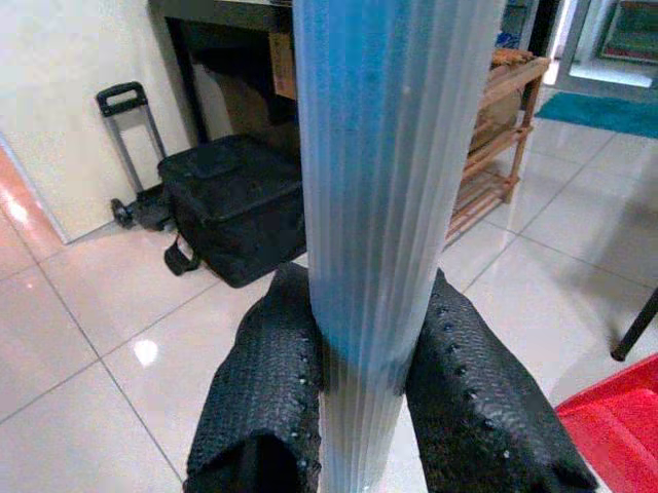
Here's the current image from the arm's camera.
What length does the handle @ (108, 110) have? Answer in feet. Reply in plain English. Along its longest axis, the handle @ (108, 110) measures 0.4ft.
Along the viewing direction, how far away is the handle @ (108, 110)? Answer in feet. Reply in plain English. The depth at the handle @ (108, 110) is 3.9ft.
